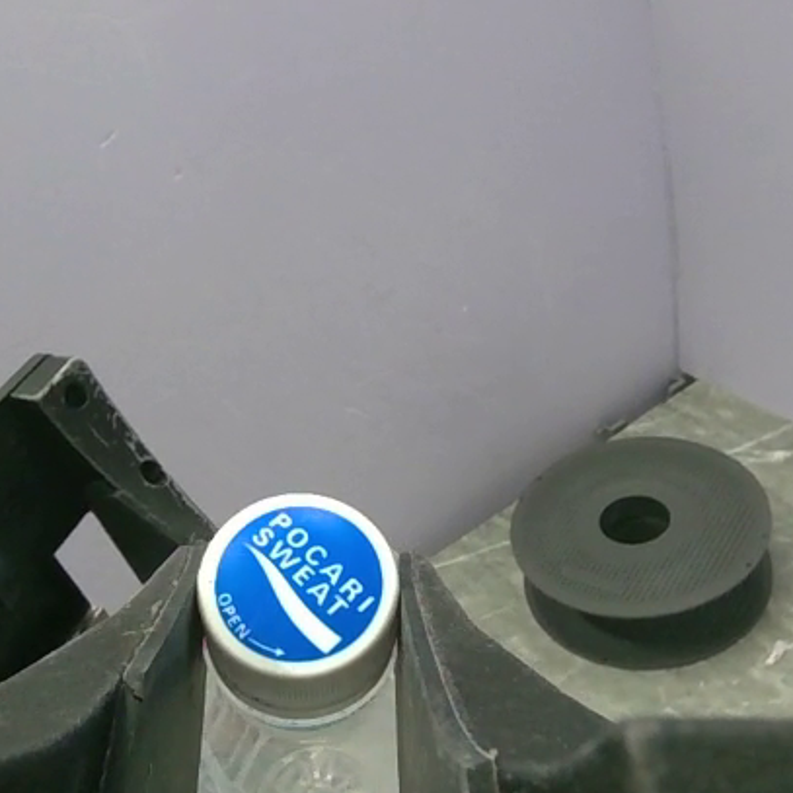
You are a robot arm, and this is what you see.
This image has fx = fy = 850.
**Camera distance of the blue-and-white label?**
12.1 centimeters

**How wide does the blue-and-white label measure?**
2.4 centimeters

